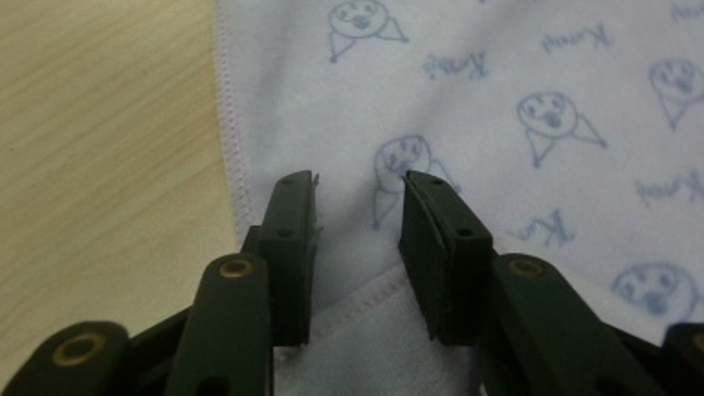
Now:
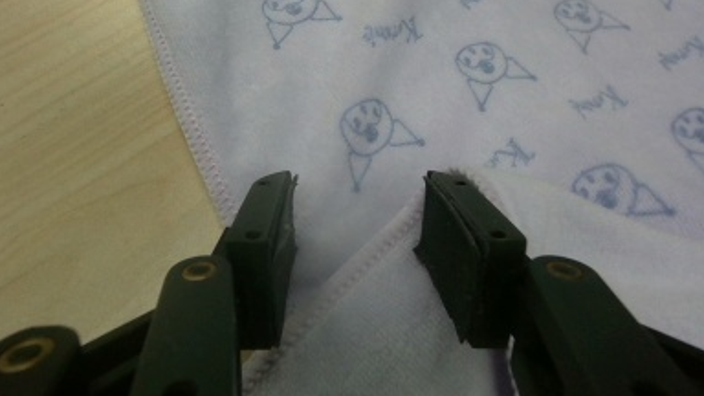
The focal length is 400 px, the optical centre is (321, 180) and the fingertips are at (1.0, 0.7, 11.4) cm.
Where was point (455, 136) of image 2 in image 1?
[496, 189]
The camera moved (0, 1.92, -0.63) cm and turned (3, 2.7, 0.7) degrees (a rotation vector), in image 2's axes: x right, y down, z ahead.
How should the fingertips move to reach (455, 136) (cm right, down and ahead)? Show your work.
Same point in image 1: (496, 189)
Lens distortion: small
Corrected for the turn = (496, 189) rotated by (-3, -2.7, -0.7) degrees = (475, 208)
Parallax in y = 208 − 136 = 72 px
Pixels from centre = 208 − 180 = 28 px
Depth = (focal length × move down − pixels from centre × move ahead) ÷ parallax = (400 × 1.92 − 28 × (-0.63)) ÷ 72 = (768 − (-17.64)) ÷ 72 = 785.64 ÷ 72 = 10.9 cm
Right of the camera = (x − centre x) × depth ÷ focal length = (455 − 321) × 10.9 ÷ 400 = 3.7 cm
Down from the camera = (y − centre y) × depth ÷ focal length = (136 − 180) × 10.9 ÷ 400 = -1.2 cm
From the fingertips = (right, down, depth) − fingertips = (3.7, -1.2, 10.9) − (1.0, 0.7, 11.4) = (2.7, -1.9, -0.5) cm
Between the fingers? no
